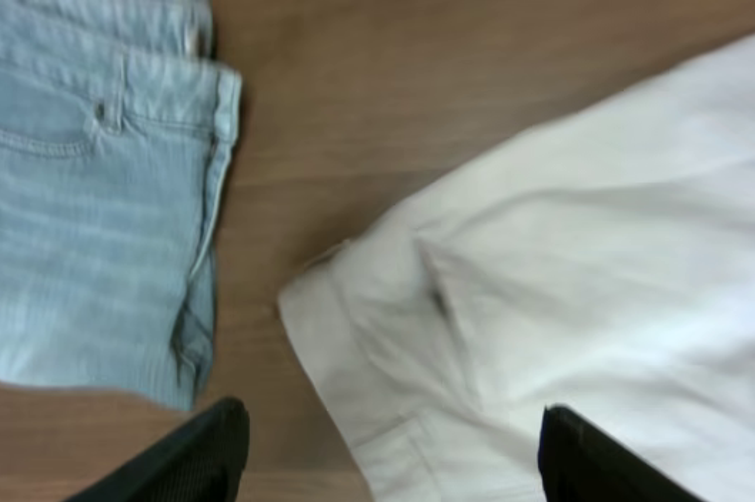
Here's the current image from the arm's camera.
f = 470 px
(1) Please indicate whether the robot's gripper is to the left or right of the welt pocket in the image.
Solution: right
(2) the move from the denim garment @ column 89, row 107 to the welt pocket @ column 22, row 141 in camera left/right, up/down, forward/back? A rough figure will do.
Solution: 52 mm to the left, then 19 mm down, then 10 mm forward
